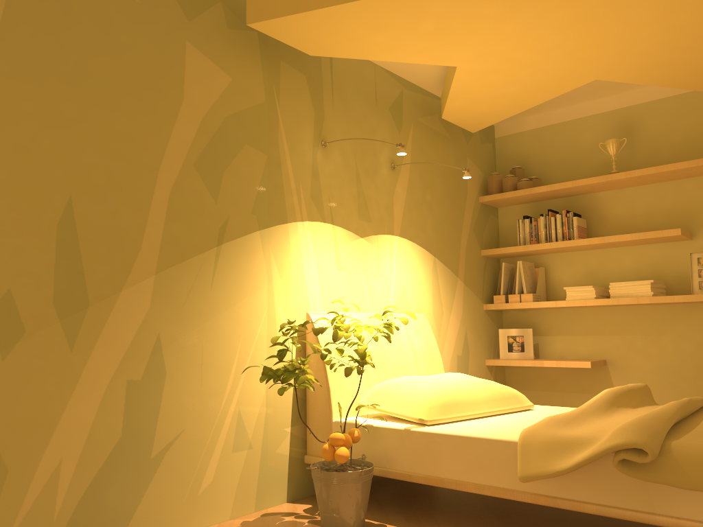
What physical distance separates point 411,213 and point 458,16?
141 centimetres

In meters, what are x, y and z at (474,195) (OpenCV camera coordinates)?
(0.91, -0.50, 4.49)

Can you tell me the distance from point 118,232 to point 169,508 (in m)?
1.09

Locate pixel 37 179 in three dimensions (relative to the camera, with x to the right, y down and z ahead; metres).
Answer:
(-1.09, -0.29, 2.11)

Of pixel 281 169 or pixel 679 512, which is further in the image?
pixel 281 169

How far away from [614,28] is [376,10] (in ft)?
3.65

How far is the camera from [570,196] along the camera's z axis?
4.39 m

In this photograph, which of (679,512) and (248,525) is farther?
(248,525)

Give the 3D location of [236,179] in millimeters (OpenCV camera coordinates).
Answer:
(-525, -384, 2780)

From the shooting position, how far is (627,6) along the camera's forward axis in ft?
8.53

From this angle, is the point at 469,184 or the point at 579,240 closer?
the point at 579,240

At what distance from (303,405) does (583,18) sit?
2.20 meters

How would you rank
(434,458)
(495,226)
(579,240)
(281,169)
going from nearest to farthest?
(434,458) < (281,169) < (579,240) < (495,226)

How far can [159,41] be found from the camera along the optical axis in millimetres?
2530

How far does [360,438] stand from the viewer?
2701 mm

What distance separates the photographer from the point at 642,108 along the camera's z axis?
4.12m

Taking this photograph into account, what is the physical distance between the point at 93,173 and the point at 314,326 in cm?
123

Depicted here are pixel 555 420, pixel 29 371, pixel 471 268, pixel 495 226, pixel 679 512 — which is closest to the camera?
pixel 679 512

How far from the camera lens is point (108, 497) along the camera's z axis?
2.20 m

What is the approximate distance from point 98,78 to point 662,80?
2917 millimetres

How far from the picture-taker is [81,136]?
2238 mm

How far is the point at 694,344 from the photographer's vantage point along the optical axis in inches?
150

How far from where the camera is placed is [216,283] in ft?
8.69
